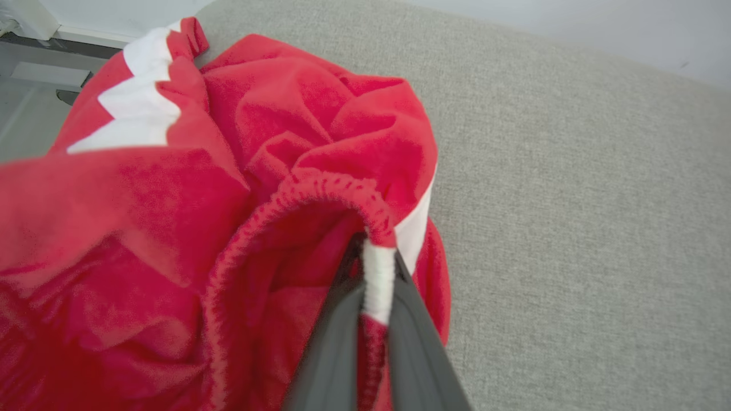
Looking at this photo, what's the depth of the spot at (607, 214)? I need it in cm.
13.3
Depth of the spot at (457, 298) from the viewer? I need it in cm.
11.6
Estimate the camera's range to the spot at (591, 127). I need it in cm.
15.7
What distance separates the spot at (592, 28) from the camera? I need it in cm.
35.5
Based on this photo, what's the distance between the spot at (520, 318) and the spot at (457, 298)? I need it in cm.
2.7
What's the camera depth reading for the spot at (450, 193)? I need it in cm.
13.4
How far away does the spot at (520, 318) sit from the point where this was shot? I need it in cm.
11.4
